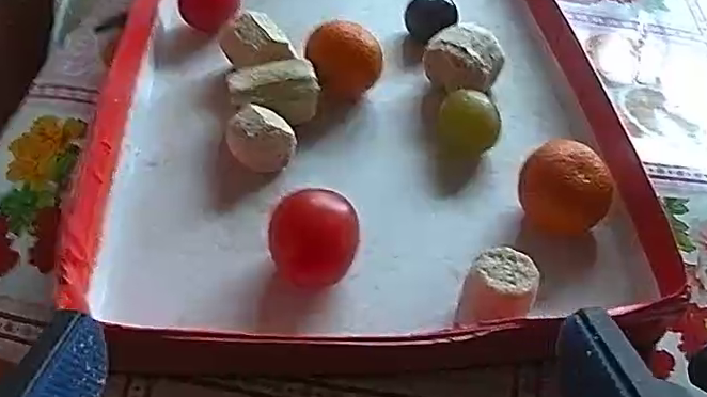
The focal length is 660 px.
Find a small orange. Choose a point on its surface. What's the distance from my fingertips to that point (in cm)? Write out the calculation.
Where the fingertips would meet: at (327, 308), depth: about 13.1 cm
Small orange: at (566, 186), depth: about 22.6 cm
Ahead = object depth - fingertip depth = 22.6 - 13.1 = 9.5 cm
Right of the fingertips: about 8.6 cm
Down from the fingertips: about -1.7 cm
Distance = sqrt(ahead^2 + right^2 + down^2) = sqrt(9.5^2 + 8.6^2 + (-1.7)^2) = 12.9 cm
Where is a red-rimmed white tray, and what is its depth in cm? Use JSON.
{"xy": [162, 235], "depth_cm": 24.2}
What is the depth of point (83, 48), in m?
0.34
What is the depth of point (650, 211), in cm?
22.0
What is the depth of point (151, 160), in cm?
27.1
